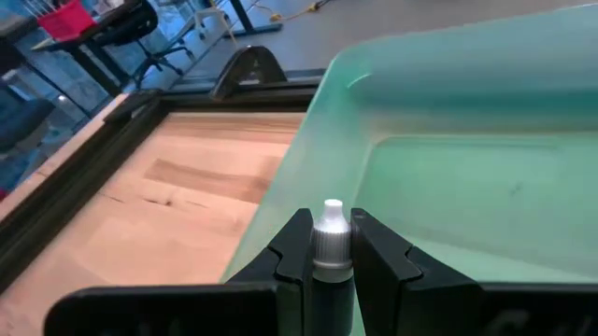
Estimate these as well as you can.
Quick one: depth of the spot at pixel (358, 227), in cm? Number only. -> 8.7
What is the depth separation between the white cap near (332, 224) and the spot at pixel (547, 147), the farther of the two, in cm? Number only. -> 6.3
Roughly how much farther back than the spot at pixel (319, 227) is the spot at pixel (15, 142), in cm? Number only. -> 193.5
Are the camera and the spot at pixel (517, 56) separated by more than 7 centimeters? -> Yes
